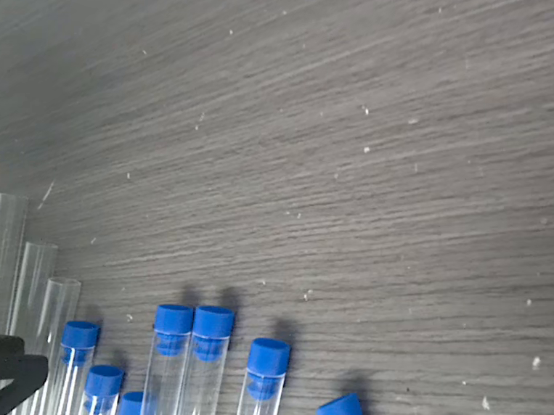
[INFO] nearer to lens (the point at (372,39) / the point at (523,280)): the point at (523,280)
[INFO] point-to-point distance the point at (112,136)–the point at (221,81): 9.3 centimetres
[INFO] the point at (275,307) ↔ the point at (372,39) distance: 11.2 centimetres
